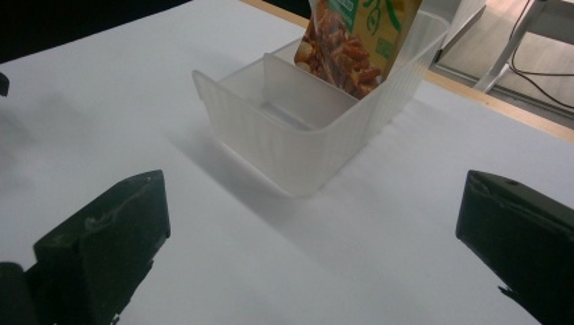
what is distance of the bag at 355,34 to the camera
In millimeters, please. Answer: 245 mm
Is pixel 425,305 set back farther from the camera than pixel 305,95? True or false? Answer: false
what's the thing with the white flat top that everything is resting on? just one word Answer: table
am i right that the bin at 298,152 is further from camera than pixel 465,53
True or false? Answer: false
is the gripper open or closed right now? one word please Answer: open
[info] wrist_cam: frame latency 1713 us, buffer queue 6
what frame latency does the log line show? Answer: 1713 us
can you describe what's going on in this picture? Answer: a translucent plastic bin with a divider sits on a white tabletop, with a colorful snack packet standing in its back part. two dark gripper fingers reach in from the left and right edges. past the table there's a bit of floor with a dark cable on it.
